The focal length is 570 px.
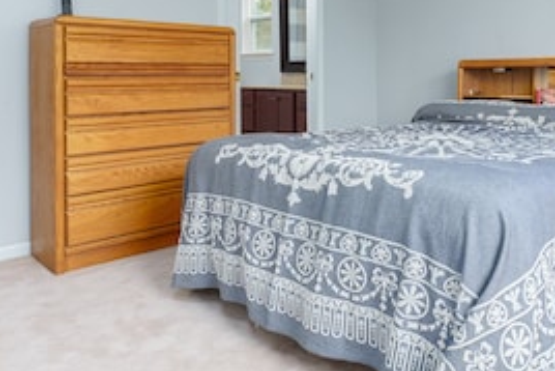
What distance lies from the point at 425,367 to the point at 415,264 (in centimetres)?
25

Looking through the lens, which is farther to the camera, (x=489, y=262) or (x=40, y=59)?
(x=40, y=59)

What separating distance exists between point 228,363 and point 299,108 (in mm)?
3231

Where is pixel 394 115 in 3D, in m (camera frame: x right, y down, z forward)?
(0.95, -0.57, 4.45)

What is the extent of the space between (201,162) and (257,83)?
11.5 feet

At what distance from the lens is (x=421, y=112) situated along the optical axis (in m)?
3.29

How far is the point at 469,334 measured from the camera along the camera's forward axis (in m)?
1.29

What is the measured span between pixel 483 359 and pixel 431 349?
6.4 inches

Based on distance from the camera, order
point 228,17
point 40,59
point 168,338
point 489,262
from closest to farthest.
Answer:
point 489,262
point 168,338
point 40,59
point 228,17

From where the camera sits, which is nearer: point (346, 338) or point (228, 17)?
point (346, 338)

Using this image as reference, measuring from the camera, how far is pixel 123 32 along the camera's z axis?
2.84 meters

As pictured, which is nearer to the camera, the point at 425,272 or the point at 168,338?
the point at 425,272

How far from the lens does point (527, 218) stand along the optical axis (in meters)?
1.32

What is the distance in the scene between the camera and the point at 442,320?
4.58 ft

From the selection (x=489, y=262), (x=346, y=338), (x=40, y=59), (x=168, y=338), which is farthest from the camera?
(x=40, y=59)

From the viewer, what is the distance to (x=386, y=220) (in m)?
1.54

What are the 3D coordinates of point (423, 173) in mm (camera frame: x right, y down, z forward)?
(409, -36, 1546)

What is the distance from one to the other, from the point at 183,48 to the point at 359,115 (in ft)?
6.17

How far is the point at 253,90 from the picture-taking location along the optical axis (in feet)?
18.1

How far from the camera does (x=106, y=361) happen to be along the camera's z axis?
6.51ft

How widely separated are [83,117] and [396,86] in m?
2.47

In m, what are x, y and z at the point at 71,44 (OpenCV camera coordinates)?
(-0.91, -0.65, 2.71)

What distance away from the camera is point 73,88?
9.06 ft
